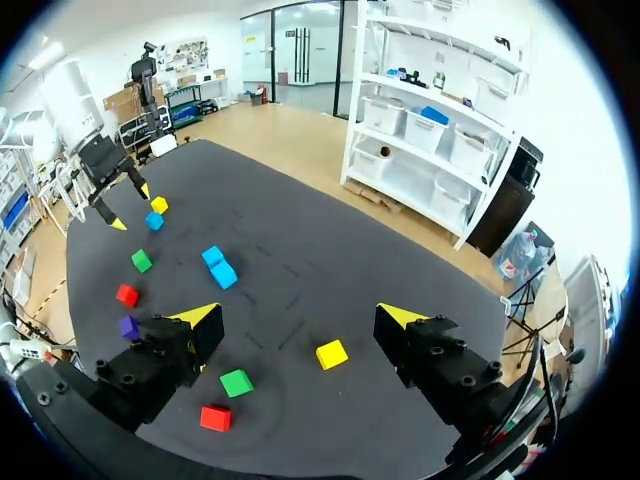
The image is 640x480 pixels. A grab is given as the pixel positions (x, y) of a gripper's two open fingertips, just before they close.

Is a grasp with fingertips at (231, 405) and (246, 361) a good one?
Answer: Yes

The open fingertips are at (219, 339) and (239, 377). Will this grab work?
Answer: No

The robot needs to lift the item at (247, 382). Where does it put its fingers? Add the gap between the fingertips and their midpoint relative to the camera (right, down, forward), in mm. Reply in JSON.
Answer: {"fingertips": [[223, 390], [257, 377]], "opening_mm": 54, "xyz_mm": [-88, 200, 217]}

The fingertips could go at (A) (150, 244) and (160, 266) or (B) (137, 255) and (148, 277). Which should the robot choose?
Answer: B

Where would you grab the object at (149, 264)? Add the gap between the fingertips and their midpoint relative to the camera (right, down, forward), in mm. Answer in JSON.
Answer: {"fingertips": [[134, 277], [155, 253]], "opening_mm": 71, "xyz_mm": [-324, 64, 331]}

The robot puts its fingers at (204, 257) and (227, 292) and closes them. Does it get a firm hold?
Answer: Yes

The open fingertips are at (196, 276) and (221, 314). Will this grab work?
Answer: No

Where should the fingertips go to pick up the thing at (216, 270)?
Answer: [[208, 278], [233, 262]]

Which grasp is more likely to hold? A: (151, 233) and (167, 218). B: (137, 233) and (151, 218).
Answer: A

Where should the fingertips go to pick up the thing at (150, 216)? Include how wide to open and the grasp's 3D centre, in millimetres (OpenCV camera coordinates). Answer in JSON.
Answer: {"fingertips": [[145, 232], [169, 217]], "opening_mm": 72, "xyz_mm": [-351, -20, 408]}

